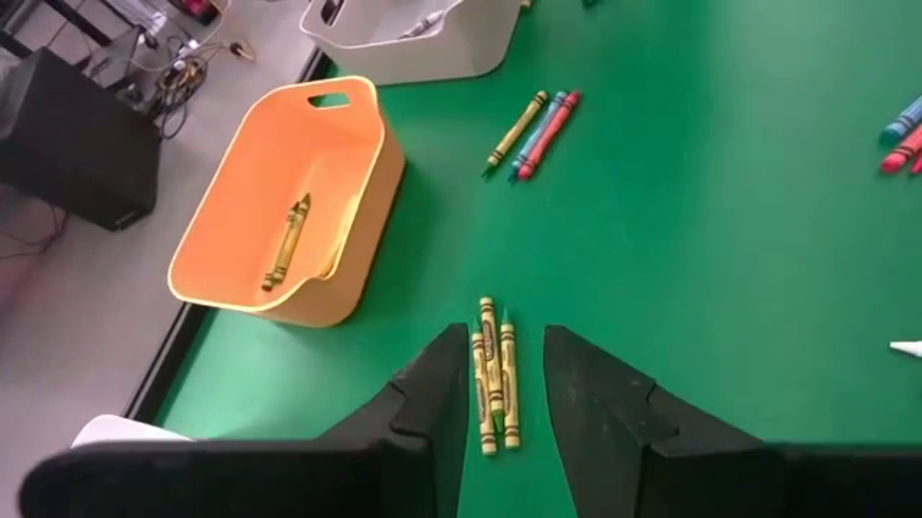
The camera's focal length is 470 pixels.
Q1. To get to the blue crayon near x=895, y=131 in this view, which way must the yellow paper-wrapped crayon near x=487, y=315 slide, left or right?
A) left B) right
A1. B)

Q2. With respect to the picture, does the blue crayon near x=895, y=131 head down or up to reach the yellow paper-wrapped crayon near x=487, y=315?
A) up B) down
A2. B)

